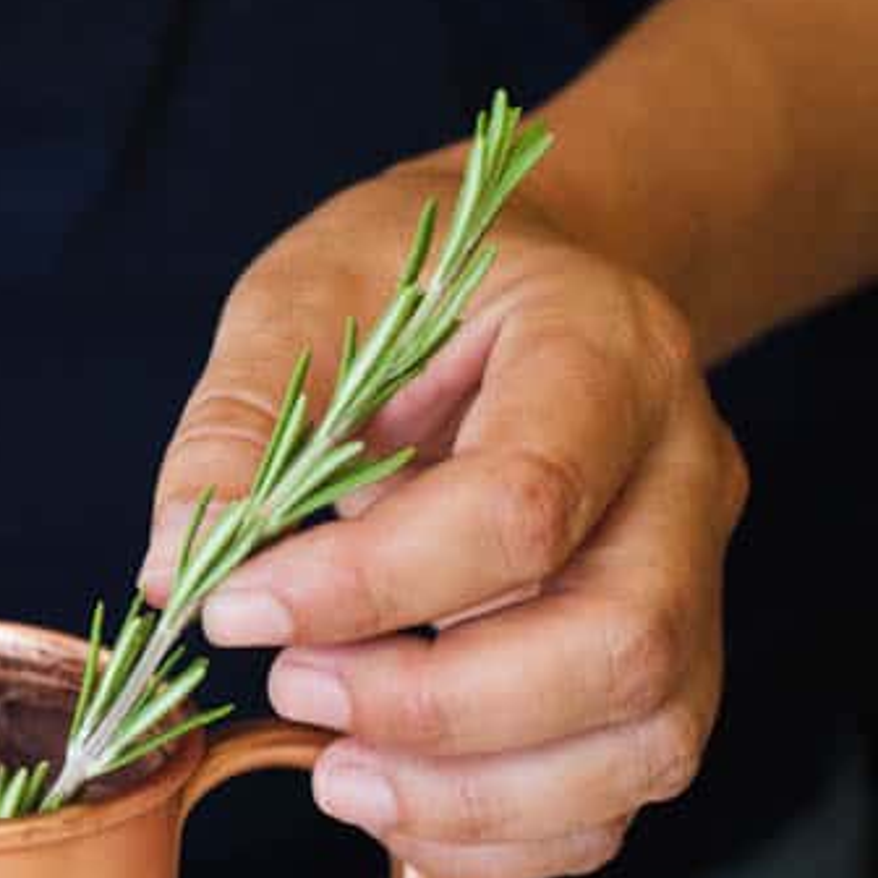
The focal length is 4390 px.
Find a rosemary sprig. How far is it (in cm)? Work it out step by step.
Location: (280, 484)
Endpoints: (30, 813), (542, 124)
Apparent size = sqrt((542 - 30)^2 + (813 - 124)^2) = 858 px
Actual size ≈ 12.4 cm
Depth = focal length * actual size / apparent size = 4390 * 12.4 / 858 = 63.4 cm
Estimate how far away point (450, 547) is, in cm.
62.8
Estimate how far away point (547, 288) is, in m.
0.681
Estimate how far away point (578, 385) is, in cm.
65.7
